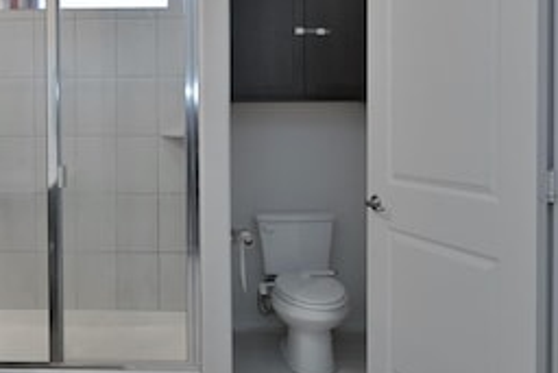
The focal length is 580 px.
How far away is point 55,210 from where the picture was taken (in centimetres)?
270

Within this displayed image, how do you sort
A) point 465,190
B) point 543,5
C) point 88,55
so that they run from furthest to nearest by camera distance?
point 88,55, point 465,190, point 543,5

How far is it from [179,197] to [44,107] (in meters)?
0.80

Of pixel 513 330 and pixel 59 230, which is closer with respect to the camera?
pixel 513 330

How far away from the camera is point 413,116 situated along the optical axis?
90.0 inches

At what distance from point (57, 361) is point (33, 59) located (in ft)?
4.77

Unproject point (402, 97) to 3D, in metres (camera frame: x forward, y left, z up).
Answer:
(2.33, -0.45, 0.36)

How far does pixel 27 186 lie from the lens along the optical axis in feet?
8.93

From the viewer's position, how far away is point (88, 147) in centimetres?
278

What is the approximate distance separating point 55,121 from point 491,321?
6.55 ft

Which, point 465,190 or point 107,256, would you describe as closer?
point 465,190

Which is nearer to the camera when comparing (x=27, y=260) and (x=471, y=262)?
(x=471, y=262)

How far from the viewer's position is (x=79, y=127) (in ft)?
9.00

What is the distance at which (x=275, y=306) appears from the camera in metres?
2.98

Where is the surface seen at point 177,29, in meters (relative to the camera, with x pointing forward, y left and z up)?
(2.73, 0.51, 0.77)

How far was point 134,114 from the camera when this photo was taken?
2.82 m

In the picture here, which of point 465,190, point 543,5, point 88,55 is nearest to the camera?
point 543,5

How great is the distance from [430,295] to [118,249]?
148 centimetres

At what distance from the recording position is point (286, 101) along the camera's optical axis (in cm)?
320

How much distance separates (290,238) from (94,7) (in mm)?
1618

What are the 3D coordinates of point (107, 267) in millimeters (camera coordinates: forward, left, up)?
(2872, 882, -406)

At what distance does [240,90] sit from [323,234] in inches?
36.2

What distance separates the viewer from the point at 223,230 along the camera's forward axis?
247 centimetres
